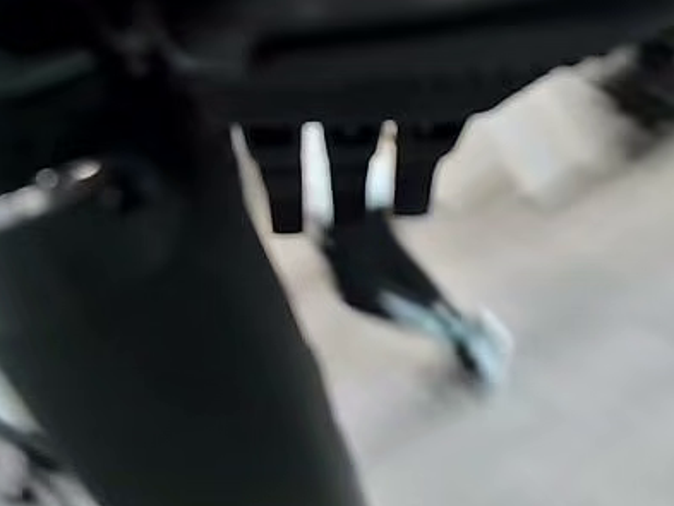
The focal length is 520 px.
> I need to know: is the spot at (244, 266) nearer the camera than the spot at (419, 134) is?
Yes
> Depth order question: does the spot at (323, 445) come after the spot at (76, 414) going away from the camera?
Yes
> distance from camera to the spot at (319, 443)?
14 cm
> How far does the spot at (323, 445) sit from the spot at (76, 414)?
8 cm
